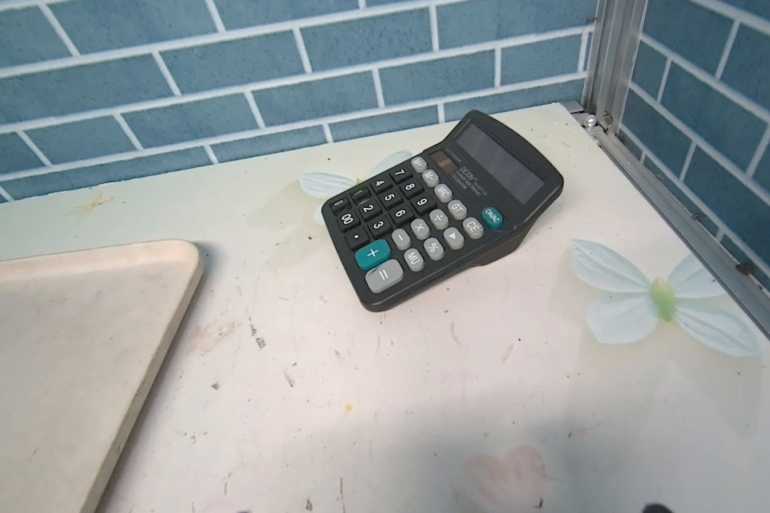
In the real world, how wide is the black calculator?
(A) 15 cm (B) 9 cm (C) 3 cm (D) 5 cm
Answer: A
